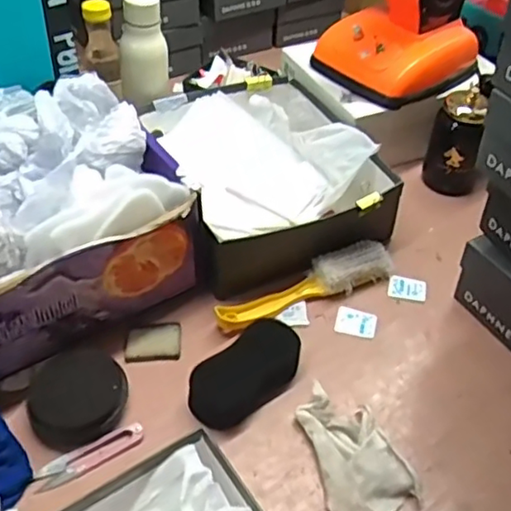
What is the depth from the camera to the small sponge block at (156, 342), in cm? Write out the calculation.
Edge pixels: (125, 344), (181, 341)
Actual size across the view ~ 6.1 cm
Size in pixels = sqrt((181 - 125)**2 + (344 - 341)**2) = 56 px
Focal length ~ 640 px
Depth = focal length * actual size / size in pixels = 640 * 6.1 / 56 = 69.7 cm
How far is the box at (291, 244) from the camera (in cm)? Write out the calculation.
Edge pixels: (199, 250), (398, 205)
Actual size across the view ~ 27.8 cm
Size in pixels = sqrt((398 - 199)**2 + (250 - 205)**2) = 204 px
Depth = focal length * actual size / size in pixels = 640 * 27.8 / 204 = 87.2 cm
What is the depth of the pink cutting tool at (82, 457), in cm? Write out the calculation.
Edge pixels: (34, 481), (143, 429)
Actual size across the view ~ 11.3 cm
Size in pixels = sqrt((143 - 34)**2 + (481 - 429)**2) = 121 px
Depth = focal length * actual size / size in pixels = 640 * 11.3 / 121 = 59.8 cm
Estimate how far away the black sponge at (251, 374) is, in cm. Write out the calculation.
Edge pixels: (192, 414), (297, 334)
Actual size across the view ~ 13.6 cm
Size in pixels = sqrt((297 - 192)**2 + (414 - 334)**2) = 132 px
Depth = focal length * actual size / size in pixels = 640 * 13.6 / 132 = 65.9 cm
